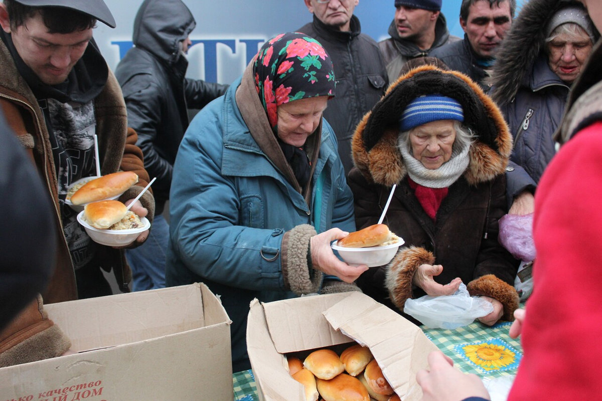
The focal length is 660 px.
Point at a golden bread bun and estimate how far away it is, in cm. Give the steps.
Location: (104, 187)
Endpoints: (70, 199), (137, 175)
Size in the image = √((137 - 70)² + (199 - 175)²) = 71 px
Actual size ≈ 17.9 cm
Distance from the camera = focal length × actual size / size in the image = 660 × 17.9 / 71 = 166.4 cm
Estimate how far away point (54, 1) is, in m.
1.461
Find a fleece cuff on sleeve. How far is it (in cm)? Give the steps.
Location: (299, 261)
Endpoints: (295, 226), (303, 293)
Size in the image = √((303 - 295)² + (293 - 226)²) = 67 px
Actual size ≈ 15.2 cm
Distance from the camera = focal length × actual size / size in the image = 660 × 15.2 / 67 = 149.7 cm
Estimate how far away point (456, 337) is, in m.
1.642
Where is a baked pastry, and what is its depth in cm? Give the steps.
Location: (324, 364)
Endpoints: (304, 360), (344, 368)
Size in the image = √((344 - 304)² + (368 - 360)²) = 41 px
Actual size ≈ 8.6 cm
Distance from the camera = focal length × actual size / size in the image = 660 × 8.6 / 41 = 138.4 cm
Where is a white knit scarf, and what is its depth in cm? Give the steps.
Location: (439, 173)
Endpoints: (406, 168), (467, 166)
Size in the image = √((467 - 406)² + (168 - 166)²) = 61 px
Actual size ≈ 17.5 cm
Distance from the camera = focal length × actual size / size in the image = 660 × 17.5 / 61 = 189.3 cm
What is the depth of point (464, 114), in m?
1.899
